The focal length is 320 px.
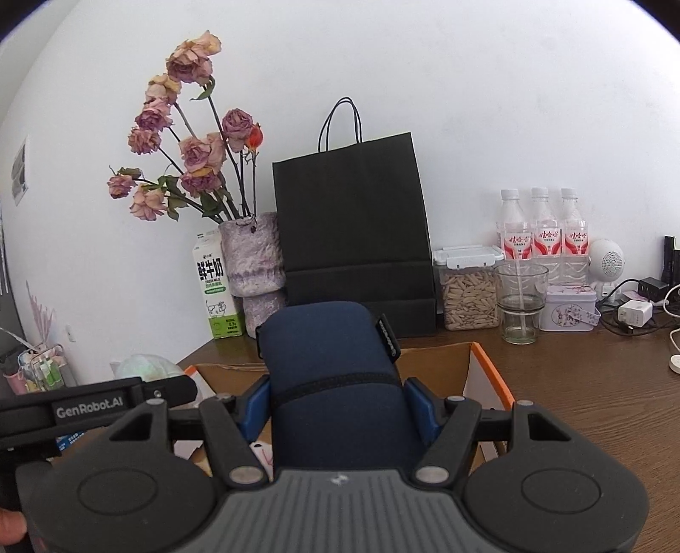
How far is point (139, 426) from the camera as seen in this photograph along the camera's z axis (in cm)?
7.2

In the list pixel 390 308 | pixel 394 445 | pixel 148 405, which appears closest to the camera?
pixel 148 405

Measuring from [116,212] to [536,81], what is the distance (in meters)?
1.173

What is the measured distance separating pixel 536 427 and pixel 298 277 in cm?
50.1

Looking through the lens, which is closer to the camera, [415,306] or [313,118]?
[415,306]

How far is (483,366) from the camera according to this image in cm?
26.5

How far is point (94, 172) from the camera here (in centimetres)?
78.4

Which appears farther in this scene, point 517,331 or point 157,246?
point 157,246

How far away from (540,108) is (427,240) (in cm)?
37.4

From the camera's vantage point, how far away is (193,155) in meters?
0.425

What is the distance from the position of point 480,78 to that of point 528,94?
3.91 inches

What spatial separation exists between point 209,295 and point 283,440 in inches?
23.55

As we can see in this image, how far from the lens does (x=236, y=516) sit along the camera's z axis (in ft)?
0.139

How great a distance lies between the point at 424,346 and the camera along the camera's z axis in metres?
0.481

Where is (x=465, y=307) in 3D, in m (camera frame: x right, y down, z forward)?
(0.202, 0.001, 0.487)

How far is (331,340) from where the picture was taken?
134 mm

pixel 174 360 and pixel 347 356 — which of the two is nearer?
pixel 347 356

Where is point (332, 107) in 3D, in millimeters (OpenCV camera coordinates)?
(-16, -396, 539)

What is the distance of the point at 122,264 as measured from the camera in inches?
33.42

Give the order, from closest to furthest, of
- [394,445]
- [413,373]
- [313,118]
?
1. [394,445]
2. [413,373]
3. [313,118]

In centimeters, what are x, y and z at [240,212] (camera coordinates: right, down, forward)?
(-19.0, -17.8, 55.9)

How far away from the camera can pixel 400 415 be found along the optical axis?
4.37 inches

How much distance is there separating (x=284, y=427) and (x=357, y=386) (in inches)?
1.24
